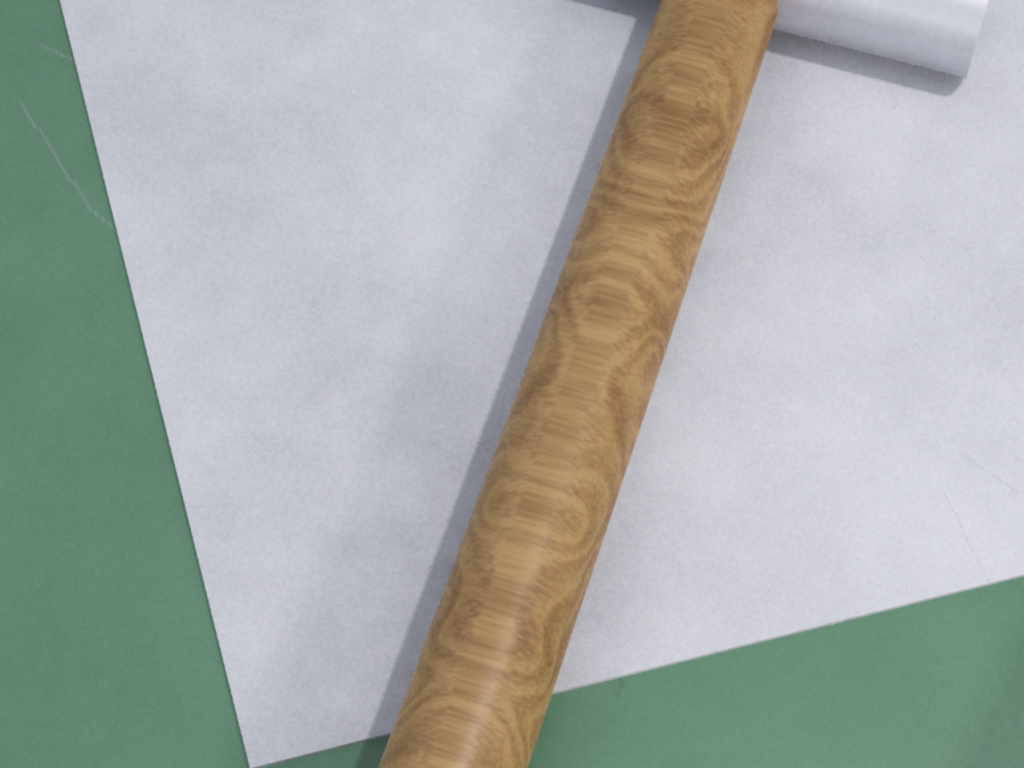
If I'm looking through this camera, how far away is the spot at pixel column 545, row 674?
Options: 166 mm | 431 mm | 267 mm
431 mm
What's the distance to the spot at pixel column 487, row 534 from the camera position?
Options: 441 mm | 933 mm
441 mm
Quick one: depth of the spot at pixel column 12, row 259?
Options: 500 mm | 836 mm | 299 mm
500 mm
